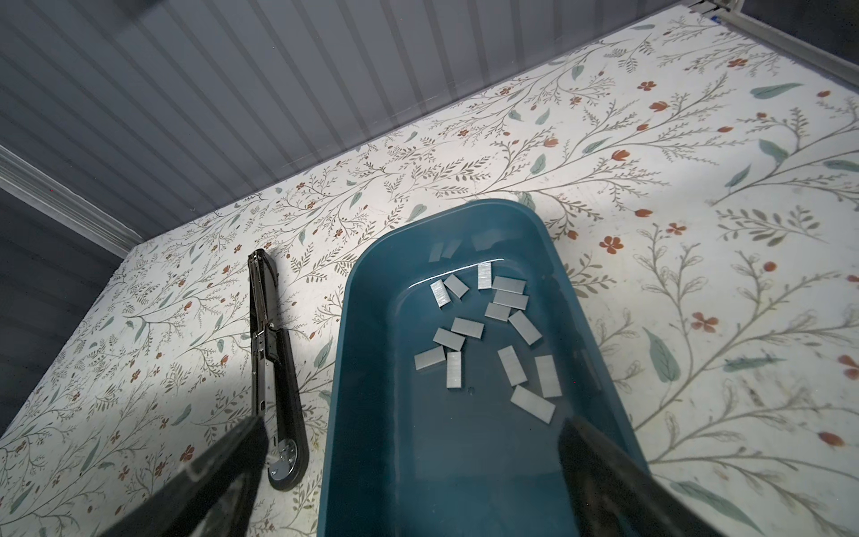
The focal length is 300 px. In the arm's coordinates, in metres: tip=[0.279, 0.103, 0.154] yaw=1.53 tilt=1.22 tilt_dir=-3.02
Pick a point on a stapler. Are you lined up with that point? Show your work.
Stapler: at (269, 353)
Where the gripper would land if it went straight down: (496, 487)
Gap right in the image ≈ -0.205 m
Gap up in the image ≈ 0.111 m
Image right, in the arm's axes = (cos(yaw), sin(yaw)) = (cos(1.53), sin(1.53)) = (0.041, 0.999)
Image up, in the arm's axes = (-sin(yaw), cos(yaw)) = (-0.999, 0.041)
Move = gap right × image right + gap up × image up = -0.205 × (0.041, 0.999) + 0.111 × (-0.999, 0.041) = (-0.119, -0.200) m
Target = tip + move = (0.279, 0.103) + (-0.119, -0.200) = (0.160, -0.097) m
Distance to move = √((-0.119)² + (-0.200)²) = 0.233 m
Lined up (within 0.02 m)? 0.233 ≥ 0.02, so no
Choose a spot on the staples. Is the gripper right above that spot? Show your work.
Staples: at (470, 329)
Where the gripper would land if it went straight down: (496, 487)
Gap right in the image ≈ -0.002 m
Gap up in the image ≈ 0.102 m
Image right, in the arm's axes = (cos(yaw), sin(yaw)) = (cos(1.53), sin(1.53)) = (0.041, 0.999)
Image up, in the arm's axes = (-sin(yaw), cos(yaw)) = (-0.999, 0.041)
Move = gap right × image right + gap up × image up = -0.002 × (0.041, 0.999) + 0.102 × (-0.999, 0.041) = (-0.102, 0.002) m
Target = tip + move = (0.279, 0.103) + (-0.102, 0.002) = (0.177, 0.105) m
Distance to move = √((-0.102)² + 0.002²) = 0.102 m
Lined up (within 0.02 m)? 0.102 ≥ 0.02, so no
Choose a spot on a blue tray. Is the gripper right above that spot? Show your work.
Blue tray: at (367, 325)
Where the gripper would land if it went straight down: (496, 487)
Gap right in the image ≈ -0.084 m
Gap up in the image ≈ 0.108 m
Image right, in the arm's axes = (cos(yaw), sin(yaw)) = (cos(1.53), sin(1.53)) = (0.041, 0.999)
Image up, in the arm's axes = (-sin(yaw), cos(yaw)) = (-0.999, 0.041)
Move = gap right × image right + gap up × image up = -0.084 × (0.041, 0.999) + 0.108 × (-0.999, 0.041) = (-0.111, -0.079) m
Target = tip + move = (0.279, 0.103) + (-0.111, -0.079) = (0.168, 0.024) m
Distance to move = √((-0.111)² + (-0.079)²) = 0.136 m
Lined up (within 0.02 m)? 0.136 ≥ 0.02, so no
